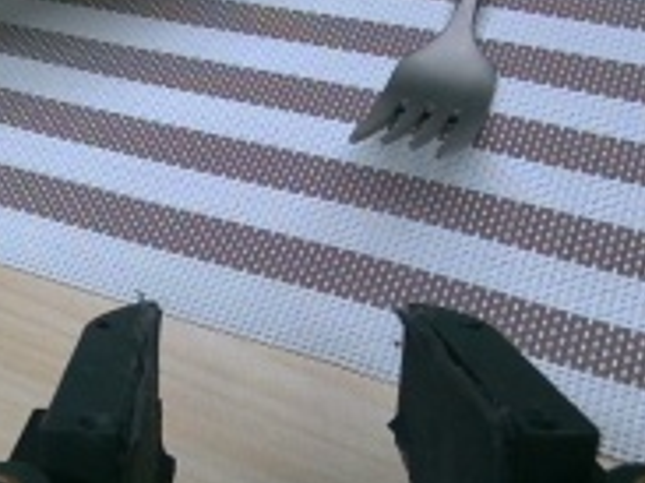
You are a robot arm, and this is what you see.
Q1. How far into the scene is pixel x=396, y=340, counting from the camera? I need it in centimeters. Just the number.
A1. 15.2

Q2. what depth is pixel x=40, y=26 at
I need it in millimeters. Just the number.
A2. 212

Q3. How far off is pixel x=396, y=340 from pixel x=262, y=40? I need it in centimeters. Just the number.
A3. 9.2

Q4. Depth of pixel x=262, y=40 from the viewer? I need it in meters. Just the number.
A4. 0.202

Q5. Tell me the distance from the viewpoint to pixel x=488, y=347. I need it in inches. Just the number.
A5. 3.5

